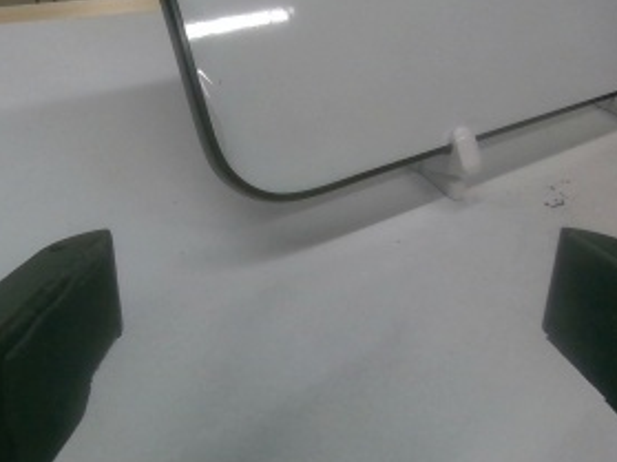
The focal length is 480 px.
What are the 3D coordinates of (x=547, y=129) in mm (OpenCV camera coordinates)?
(150, -64, 306)

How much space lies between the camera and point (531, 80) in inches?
10.10

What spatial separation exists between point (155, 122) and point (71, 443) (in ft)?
0.58

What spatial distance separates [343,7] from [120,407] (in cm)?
17.7

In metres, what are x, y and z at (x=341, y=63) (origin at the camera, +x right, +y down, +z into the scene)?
(0.014, -0.071, 0.201)

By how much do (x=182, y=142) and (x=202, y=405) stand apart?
0.15m

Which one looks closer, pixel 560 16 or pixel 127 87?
pixel 560 16

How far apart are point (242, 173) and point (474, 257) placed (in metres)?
0.11

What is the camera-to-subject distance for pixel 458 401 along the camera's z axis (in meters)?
0.17

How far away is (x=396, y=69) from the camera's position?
21.5 cm

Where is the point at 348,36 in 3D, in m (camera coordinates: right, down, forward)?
(0.017, -0.083, 0.203)

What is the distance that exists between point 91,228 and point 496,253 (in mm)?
184

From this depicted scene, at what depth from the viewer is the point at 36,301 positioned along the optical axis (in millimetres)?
65

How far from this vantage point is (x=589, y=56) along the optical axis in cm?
27.8

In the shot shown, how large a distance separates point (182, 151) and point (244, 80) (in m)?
0.09

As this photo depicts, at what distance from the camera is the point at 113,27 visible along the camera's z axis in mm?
343

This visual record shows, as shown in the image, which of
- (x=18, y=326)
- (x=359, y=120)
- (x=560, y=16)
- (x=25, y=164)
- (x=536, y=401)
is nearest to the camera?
(x=18, y=326)

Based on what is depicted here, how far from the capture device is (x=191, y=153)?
25.3cm

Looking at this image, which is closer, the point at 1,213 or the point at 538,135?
the point at 1,213

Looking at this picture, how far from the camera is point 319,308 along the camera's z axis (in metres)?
0.19

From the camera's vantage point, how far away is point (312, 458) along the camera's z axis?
0.15 m

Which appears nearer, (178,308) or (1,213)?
(178,308)

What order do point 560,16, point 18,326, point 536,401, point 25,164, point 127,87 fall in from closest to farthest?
point 18,326
point 536,401
point 25,164
point 560,16
point 127,87
